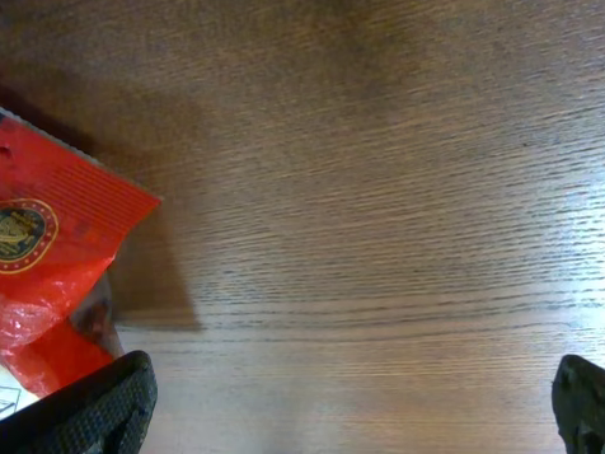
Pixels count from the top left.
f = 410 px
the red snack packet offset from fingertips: left by 10.8 centimeters, up by 1.5 centimeters and forward by 6.0 centimeters
